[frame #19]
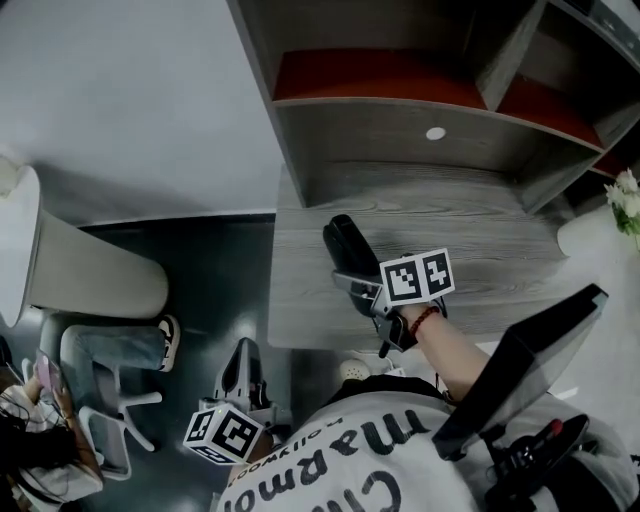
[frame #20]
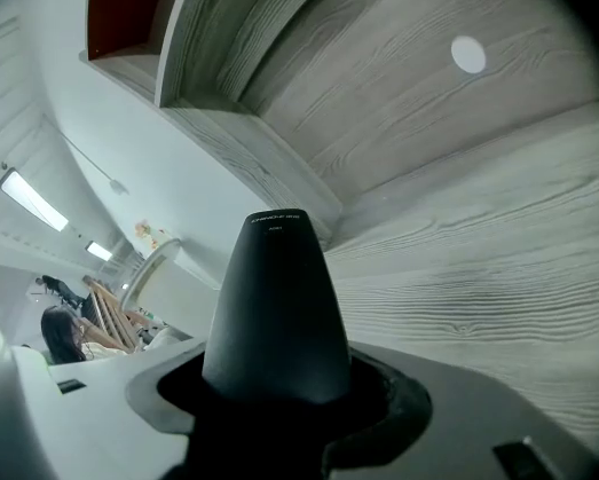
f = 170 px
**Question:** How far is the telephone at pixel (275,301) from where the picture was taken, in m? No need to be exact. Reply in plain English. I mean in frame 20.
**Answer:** Looking through the camera, the telephone at pixel (275,301) is about 0.08 metres away.

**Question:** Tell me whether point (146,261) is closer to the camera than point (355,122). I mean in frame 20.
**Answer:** no

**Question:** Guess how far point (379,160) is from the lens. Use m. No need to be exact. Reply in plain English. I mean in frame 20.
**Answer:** The camera sees point (379,160) at a depth of 0.27 metres.

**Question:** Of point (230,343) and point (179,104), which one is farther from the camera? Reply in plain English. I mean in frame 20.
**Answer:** Of point (179,104) and point (230,343), the one sitting further away is point (179,104).

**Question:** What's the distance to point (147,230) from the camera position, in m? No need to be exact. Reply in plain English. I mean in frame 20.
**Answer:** The camera is separated from point (147,230) by 0.90 metres.

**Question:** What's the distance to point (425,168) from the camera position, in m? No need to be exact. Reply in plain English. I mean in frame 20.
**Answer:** In camera coordinates, point (425,168) has a depth of 0.24 metres.

